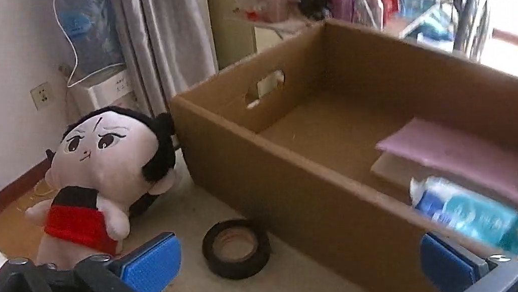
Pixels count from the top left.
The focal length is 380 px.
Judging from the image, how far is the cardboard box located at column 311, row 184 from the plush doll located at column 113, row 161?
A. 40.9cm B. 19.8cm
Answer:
B.
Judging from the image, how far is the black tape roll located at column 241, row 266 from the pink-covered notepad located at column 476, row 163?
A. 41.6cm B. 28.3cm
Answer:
B.
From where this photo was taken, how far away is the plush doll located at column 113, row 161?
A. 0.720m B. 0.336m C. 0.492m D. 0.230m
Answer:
B.
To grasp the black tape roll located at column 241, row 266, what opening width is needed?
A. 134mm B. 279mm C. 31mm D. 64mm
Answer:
D.
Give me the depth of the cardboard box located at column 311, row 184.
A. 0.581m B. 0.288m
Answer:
B.
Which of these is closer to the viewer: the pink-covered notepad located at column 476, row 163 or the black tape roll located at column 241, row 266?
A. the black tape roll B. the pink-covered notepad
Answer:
A.
